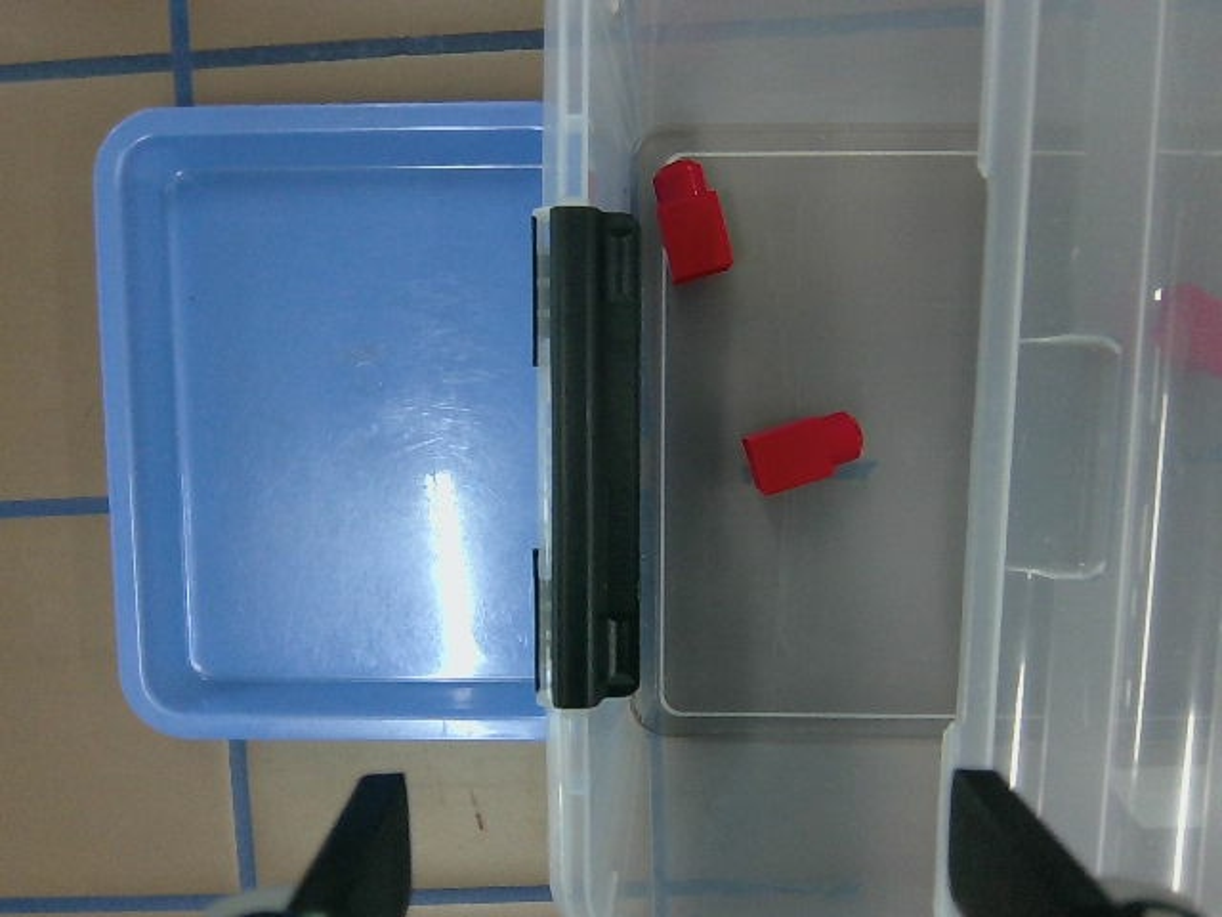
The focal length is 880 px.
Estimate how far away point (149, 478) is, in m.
0.477
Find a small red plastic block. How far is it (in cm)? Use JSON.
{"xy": [690, 205], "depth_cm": 43.6}
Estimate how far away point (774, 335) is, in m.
0.474
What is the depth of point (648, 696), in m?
0.493
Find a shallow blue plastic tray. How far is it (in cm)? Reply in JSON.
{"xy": [316, 268], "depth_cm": 48.1}
